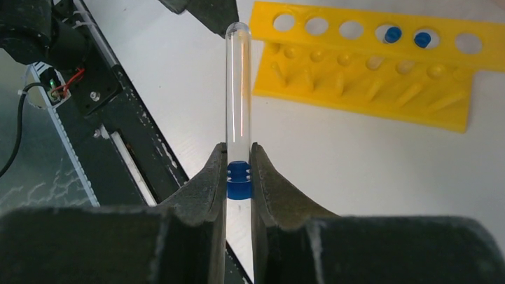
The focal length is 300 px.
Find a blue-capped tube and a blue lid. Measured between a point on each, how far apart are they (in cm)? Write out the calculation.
Blue-capped tube: pixel (237, 38), depth ≈ 14.0 cm
Blue lid: pixel (392, 36), depth ≈ 26.3 cm
Gap in the image plane ≈ 13.7 cm
Depth gap = 26.3 - 14.0 = 12.3 cm
Total distance = sqrt(gap in the image plane^2 + depth gap^2) = sqrt(13.7^2 + 12.3^2) = 18.4 cm
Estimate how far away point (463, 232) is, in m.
0.033
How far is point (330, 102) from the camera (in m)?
0.342
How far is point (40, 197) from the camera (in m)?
0.425
